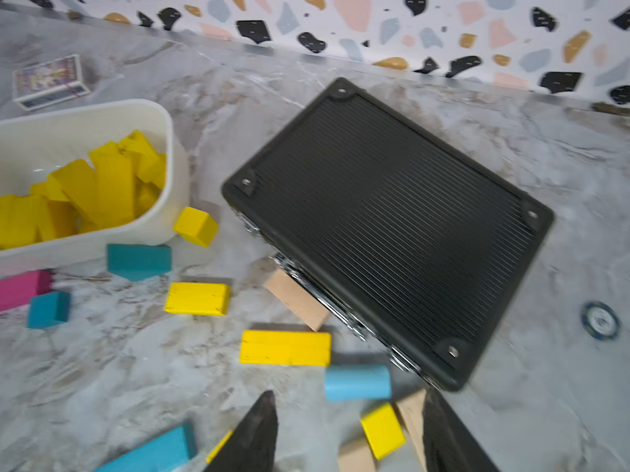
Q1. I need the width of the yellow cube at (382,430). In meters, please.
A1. About 0.03 m.

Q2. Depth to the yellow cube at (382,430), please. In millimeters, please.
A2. About 243 mm.

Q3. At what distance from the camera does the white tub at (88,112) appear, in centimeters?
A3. About 32 cm.

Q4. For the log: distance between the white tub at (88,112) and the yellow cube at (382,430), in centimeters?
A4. About 45 cm.

